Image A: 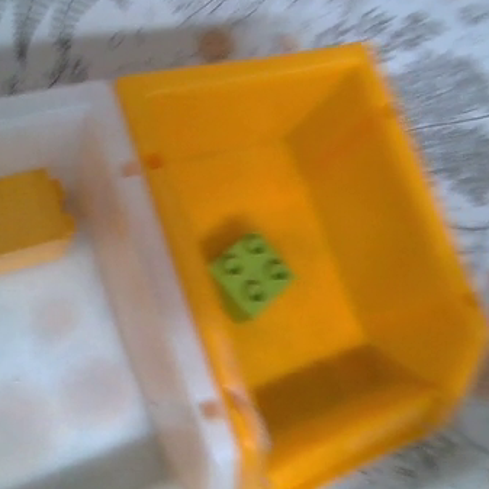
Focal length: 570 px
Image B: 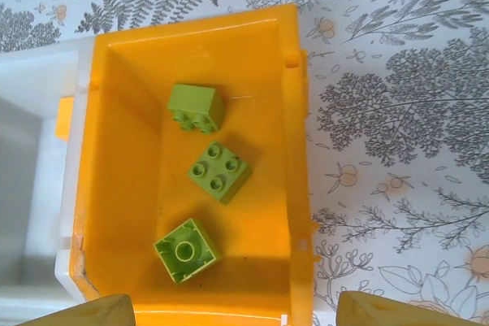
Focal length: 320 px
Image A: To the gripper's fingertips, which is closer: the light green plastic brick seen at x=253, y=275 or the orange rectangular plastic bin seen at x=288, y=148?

the light green plastic brick

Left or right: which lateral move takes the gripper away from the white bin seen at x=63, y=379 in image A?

right

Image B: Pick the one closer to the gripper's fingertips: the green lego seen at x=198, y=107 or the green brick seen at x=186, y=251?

the green brick

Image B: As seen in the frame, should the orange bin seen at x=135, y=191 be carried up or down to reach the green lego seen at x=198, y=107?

up

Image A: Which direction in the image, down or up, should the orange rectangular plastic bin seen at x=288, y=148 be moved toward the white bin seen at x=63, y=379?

down

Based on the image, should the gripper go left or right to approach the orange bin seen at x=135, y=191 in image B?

left

